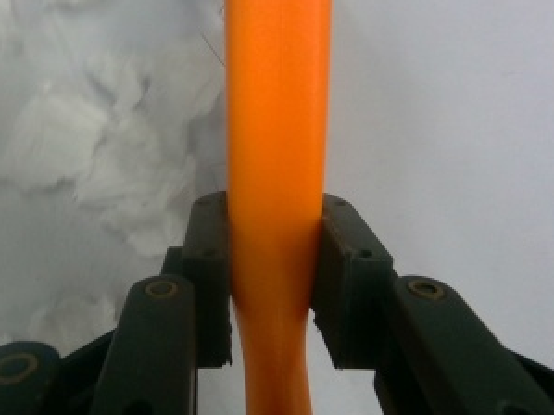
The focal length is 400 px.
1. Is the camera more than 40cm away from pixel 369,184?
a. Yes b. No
b. No
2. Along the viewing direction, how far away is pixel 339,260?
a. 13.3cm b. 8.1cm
b. 8.1cm
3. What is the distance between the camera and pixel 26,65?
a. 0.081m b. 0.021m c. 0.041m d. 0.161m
d. 0.161m
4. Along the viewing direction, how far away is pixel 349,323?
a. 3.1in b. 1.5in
a. 3.1in
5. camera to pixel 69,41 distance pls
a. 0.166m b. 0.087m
a. 0.166m
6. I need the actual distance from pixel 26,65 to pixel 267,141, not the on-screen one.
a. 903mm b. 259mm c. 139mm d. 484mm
c. 139mm
